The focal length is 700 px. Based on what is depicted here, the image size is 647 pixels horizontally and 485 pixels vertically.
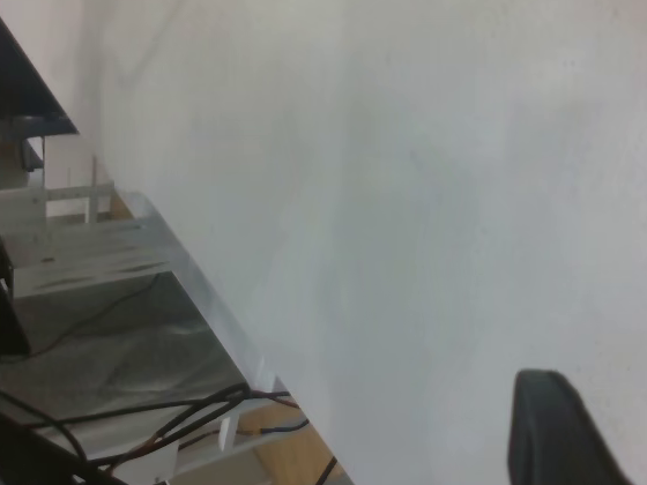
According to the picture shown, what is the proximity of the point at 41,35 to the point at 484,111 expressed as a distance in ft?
1.695

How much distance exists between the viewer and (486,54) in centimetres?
22.3

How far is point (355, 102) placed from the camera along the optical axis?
280 mm

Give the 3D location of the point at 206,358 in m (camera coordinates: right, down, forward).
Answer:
(-0.217, 0.215, 1.302)

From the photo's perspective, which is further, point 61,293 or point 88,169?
point 88,169

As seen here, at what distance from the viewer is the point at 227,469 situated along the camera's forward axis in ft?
8.839

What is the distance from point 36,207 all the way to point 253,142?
4.941ft

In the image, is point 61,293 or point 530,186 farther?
point 61,293

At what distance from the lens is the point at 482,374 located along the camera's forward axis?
245mm

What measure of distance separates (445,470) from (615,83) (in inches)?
6.09

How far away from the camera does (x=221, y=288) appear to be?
0.403m

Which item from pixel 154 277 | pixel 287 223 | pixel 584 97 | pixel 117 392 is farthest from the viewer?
pixel 154 277

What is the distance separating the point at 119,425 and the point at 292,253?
2.731 feet

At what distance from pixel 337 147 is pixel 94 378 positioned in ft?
3.307

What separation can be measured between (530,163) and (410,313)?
3.23 inches

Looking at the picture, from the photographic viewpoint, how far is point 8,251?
1.289 m

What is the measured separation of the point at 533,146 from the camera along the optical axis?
213 mm

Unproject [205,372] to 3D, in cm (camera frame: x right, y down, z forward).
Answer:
(-21.4, 23.5, 127.3)

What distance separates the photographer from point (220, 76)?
1.209 ft

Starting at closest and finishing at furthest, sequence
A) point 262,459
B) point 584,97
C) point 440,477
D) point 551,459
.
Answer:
1. point 551,459
2. point 584,97
3. point 440,477
4. point 262,459

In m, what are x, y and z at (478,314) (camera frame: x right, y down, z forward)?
(0.053, 0.025, 0.242)

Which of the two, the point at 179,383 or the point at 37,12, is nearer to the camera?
the point at 37,12

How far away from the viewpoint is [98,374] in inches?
47.04
